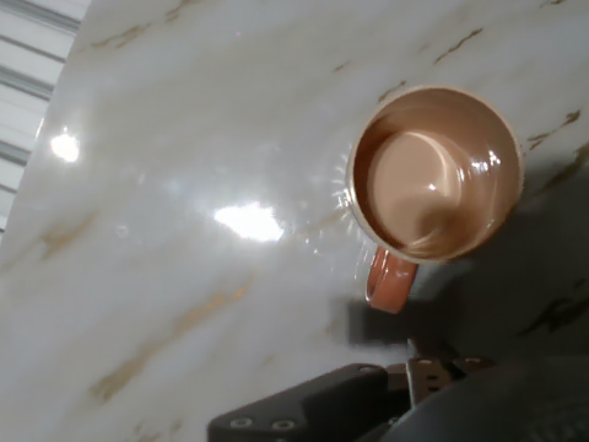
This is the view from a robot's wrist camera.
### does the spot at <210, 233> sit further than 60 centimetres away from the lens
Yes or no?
No.

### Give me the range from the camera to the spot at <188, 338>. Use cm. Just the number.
36.1

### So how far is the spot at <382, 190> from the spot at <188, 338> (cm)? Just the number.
15.6

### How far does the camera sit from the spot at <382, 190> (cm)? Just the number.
35.5

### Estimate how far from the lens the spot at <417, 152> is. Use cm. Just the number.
35.4

